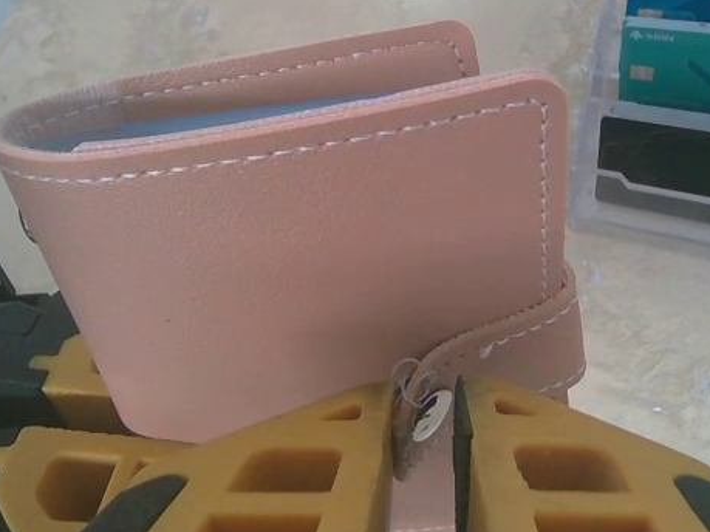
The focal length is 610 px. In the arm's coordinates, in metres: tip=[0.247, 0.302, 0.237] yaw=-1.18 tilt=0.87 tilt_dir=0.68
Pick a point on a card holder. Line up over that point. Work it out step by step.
Card holder: at (307, 238)
Going straight down, the gripper lands at: (430, 407)
Gap right in the picture ~ -0.009 m
Gap up in the picture ~ 0.021 m
Picture right, in the arm's axes = (cos(yaw), sin(yaw)) = (cos(-1.18), sin(-1.18)) = (0.381, -0.925)
Picture up, in the arm's axes = (-sin(yaw), cos(yaw)) = (0.925, 0.381)
Move = gap right * picture right + gap up * picture up = -0.009 * (0.381, -0.925) + 0.021 * (0.925, 0.381) = (0.016, 0.016) m
Goal = tip + move = (0.247, 0.302) + (0.016, 0.016) = (0.263, 0.318) m
Distance to move = sqrt(0.016**2 + 0.016**2) = 0.023 m
Lined up before the move (within 0.02 m)? 0.023 >= 0.02, so no
